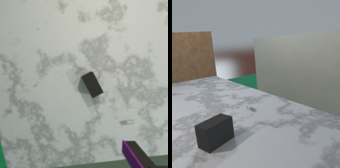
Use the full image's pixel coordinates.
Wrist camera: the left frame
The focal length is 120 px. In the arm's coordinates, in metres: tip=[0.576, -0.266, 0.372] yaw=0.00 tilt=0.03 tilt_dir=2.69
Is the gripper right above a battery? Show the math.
Battery: pixel (127, 122)
Where the gripper would land: (70, 85)
Offset right in the picture ~ 0.203 m
Offset up in the picture ~ -0.128 m
Picture right, in the arm's axes = (cos(yaw), sin(yaw)) = (cos(0.00), sin(0.00)) = (1.000, 0.000)
Picture up, in the arm's axes = (-sin(yaw), cos(yaw)) = (0.000, 1.000)
Move = offset right * picture right + offset up * picture up = 0.203 * (1.000, 0.000) + (-0.128) * (0.000, 1.000) = (0.203, -0.128) m
Goal = tip + move = (0.576, -0.266) + (0.203, -0.128) = (0.779, -0.394) m
Length of the move = sqrt(0.203**2 + (-0.128)**2) = 0.240 m
Lined up (within 0.02 m)? 0.240 >= 0.02, so no
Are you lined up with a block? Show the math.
Block: pixel (92, 84)
Where the gripper would land: (70, 85)
Offset right in the picture ~ 0.068 m
Offset up in the picture ~ 0.013 m
Picture right, in the arm's axes = (cos(yaw), sin(yaw)) = (cos(0.00), sin(0.00)) = (1.000, 0.000)
Picture up, in the arm's axes = (-sin(yaw), cos(yaw)) = (0.000, 1.000)
Move = offset right * picture right + offset up * picture up = 0.068 * (1.000, 0.000) + 0.013 * (0.000, 1.000) = (0.068, 0.013) m
Goal = tip + move = (0.576, -0.266) + (0.068, 0.013) = (0.644, -0.253) m
Length of the move = sqrt(0.068**2 + 0.013**2) = 0.069 m
Lined up (within 0.02 m)? 0.069 >= 0.02, so no
